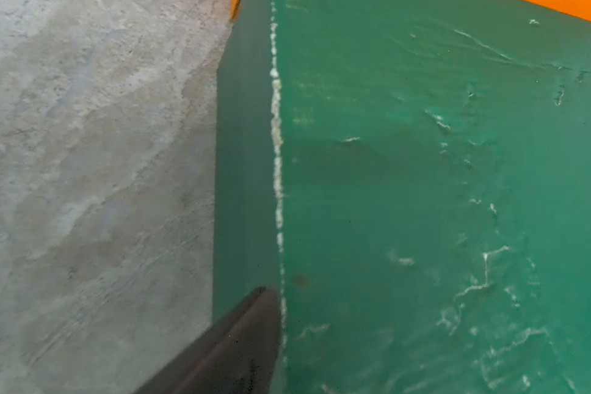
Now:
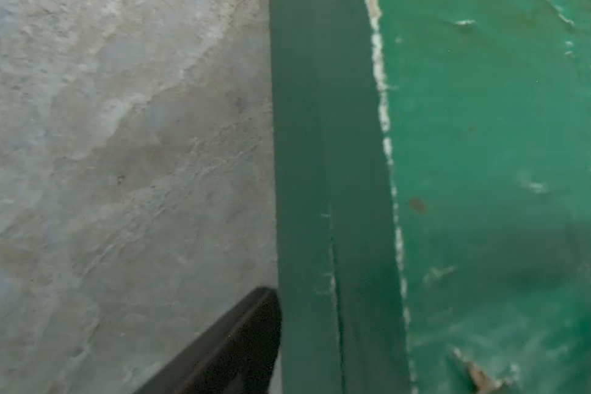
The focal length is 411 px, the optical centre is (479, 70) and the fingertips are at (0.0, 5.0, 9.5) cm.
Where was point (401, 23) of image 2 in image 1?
[298, 147]
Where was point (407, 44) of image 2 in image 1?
[302, 162]
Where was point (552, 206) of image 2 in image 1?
[418, 275]
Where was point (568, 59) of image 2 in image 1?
[442, 157]
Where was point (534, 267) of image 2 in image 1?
[397, 323]
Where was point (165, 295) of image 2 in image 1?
[104, 378]
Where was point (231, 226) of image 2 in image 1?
[170, 311]
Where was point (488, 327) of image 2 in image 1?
[352, 369]
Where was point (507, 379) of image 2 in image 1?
out of view
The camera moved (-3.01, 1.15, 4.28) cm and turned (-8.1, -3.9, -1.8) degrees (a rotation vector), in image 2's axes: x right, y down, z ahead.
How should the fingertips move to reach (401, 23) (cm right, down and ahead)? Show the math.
Match in image 1: (298, 147)
Lens distortion: small
Corrected for the turn = (298, 147) rotated by (8.1, 3.9, 1.8) degrees = (332, 82)
Parallax in x = 332 - 401 = -69 px
Pixels from centre = 332 - 479 = -147 px
Depth = (focal length · move right - pixels from centre · move ahead) / parallax = (411 · (-3.01) - (-147) · 4.28) / (-69) = (-1237.11 - (-629.16)) / (-69) = -607.95 / (-69) = 8.8 cm
Right of the camera = (x - centre x) · depth / focal length = (401 - 479) · 8.8 / 411 = -1.7 cm
Down from the camera = (y - centre y) · depth / focal length = (23 - 70) · 8.8 / 411 = -1.0 cm
From the fingertips = (right, down, depth) - fingertips = (-1.7, -1.0, 8.8) - (0.0, 5.0, 9.5) = (-1.7, -6.0, -0.7) cm
Would closing now pinch that exact spot? no
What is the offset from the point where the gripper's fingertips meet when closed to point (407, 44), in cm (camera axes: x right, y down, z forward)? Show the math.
Match in image 1: (302, 162)
Lens distortion: small
Corrected for the turn = (302, 162) rotated by (8.1, 3.9, 1.8) degrees = (336, 96)
Parallax in x = 336 - 407 = -71 px
Pixels from centre = 336 - 479 = -143 px
Depth = (focal length · move right - pixels from centre · move ahead) / parallax = (411 · (-3.01) - (-143) · 4.28) / (-71) = (-1237.11 - (-612.04)) / (-71) = -625.07 / (-71) = 8.8 cm
Right of the camera = (x - centre x) · depth / focal length = (407 - 479) · 8.8 / 411 = -1.5 cm
Down from the camera = (y - centre y) · depth / focal length = (44 - 70) · 8.8 / 411 = -0.6 cm
From the fingertips = (right, down, depth) - fingertips = (-1.5, -0.6, 8.8) - (0.0, 5.0, 9.5) = (-1.5, -5.6, -0.7) cm
Would closing now pinch that exact spot? no
